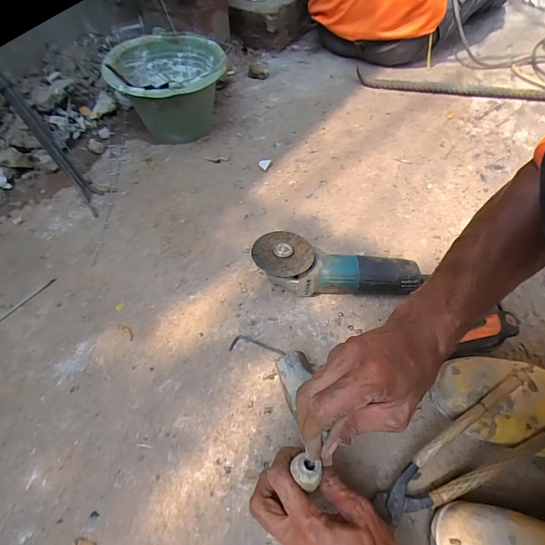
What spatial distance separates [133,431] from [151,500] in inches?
3.38

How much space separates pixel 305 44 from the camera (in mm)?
1226

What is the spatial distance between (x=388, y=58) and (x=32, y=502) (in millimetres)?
1360

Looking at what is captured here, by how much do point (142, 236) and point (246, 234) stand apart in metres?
0.207

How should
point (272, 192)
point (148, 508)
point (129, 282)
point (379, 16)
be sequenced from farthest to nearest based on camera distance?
point (379, 16) > point (272, 192) > point (129, 282) > point (148, 508)

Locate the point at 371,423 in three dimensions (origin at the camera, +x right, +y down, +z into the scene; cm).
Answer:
(7.9, 12.2, 27.3)

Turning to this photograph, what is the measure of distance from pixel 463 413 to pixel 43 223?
0.799 meters

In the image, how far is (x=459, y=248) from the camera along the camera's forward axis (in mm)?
344

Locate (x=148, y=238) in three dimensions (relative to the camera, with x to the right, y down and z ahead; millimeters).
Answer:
(-243, -66, 666)

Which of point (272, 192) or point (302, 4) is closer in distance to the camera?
point (272, 192)

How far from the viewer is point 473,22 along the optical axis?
4.241 ft

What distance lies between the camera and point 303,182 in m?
0.762

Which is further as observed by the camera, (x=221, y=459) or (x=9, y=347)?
(x=9, y=347)

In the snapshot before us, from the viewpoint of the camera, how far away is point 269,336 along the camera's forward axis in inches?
21.03

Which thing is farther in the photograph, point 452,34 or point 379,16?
point 452,34

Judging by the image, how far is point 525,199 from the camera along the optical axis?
331 millimetres

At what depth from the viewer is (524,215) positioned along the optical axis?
325 millimetres

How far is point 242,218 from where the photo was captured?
0.689 meters

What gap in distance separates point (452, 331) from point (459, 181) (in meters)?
0.582

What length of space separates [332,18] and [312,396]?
122.7cm

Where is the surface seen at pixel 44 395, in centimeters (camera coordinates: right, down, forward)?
(-32.5, 17.6, 48.4)

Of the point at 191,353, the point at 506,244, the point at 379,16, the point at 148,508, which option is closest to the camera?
the point at 506,244

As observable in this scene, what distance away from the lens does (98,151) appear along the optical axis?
82.6cm
